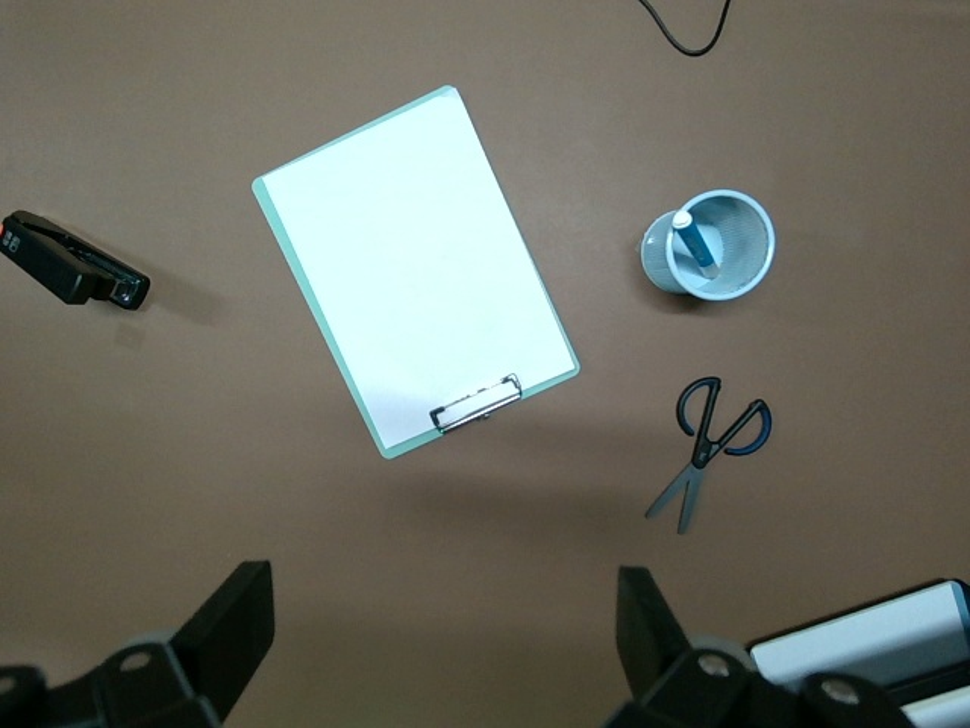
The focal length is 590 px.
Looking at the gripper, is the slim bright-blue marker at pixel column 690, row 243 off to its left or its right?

right

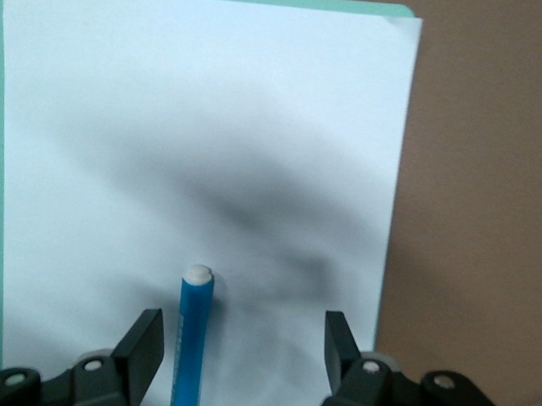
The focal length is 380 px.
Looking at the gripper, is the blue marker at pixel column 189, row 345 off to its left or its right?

left

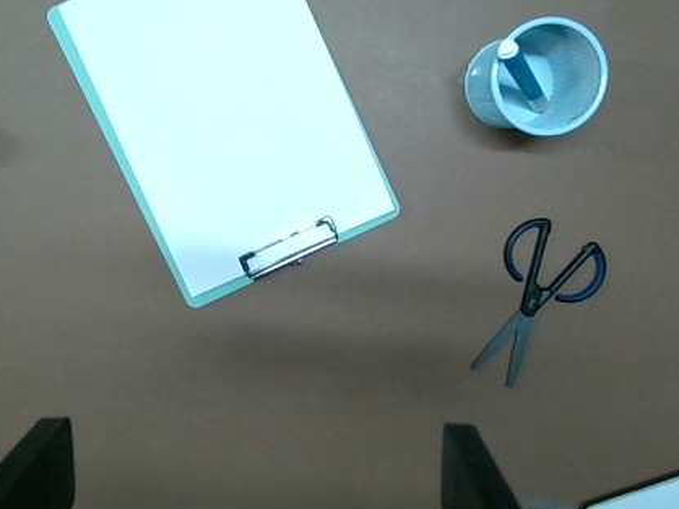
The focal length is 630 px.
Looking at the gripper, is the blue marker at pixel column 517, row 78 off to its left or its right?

right

